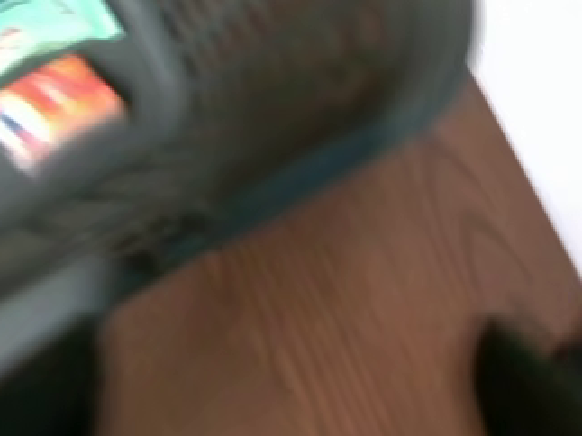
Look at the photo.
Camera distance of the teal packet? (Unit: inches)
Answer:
Somewhere near 14.8 inches.
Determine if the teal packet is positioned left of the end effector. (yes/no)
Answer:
Yes
